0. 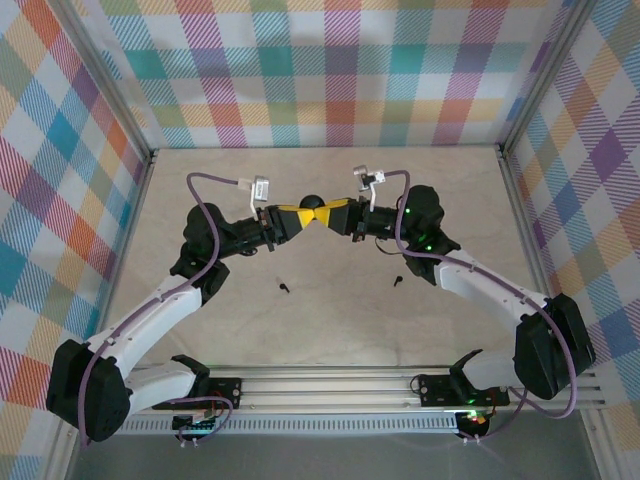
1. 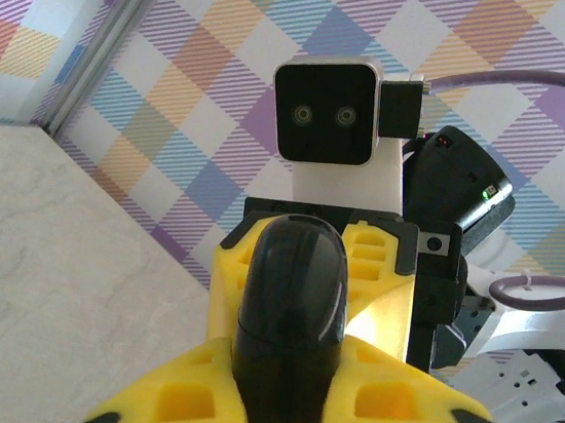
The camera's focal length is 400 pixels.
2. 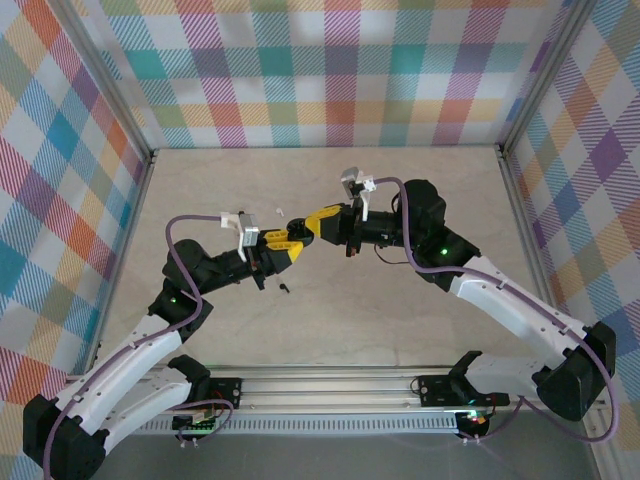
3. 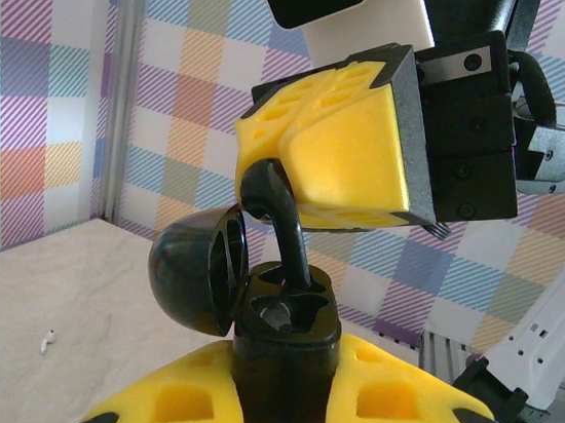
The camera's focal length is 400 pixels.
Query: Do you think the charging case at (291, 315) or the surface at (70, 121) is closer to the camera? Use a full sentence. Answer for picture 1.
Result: Comparing how far the charging case at (291, 315) and the surface at (70, 121) are from the camera, the nearer is the charging case at (291, 315).
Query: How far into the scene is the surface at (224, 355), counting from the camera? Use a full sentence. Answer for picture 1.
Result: The z-distance from the camera to the surface at (224, 355) is 8.0 cm.
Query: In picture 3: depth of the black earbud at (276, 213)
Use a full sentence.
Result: The range from the camera to the black earbud at (276, 213) is 9.1 cm.
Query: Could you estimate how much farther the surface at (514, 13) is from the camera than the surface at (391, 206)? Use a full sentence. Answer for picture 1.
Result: Relative to the surface at (391, 206), the surface at (514, 13) is further back by 44.8 cm.
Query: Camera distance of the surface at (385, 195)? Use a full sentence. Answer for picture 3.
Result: The camera sees the surface at (385, 195) at a depth of 10.2 cm.
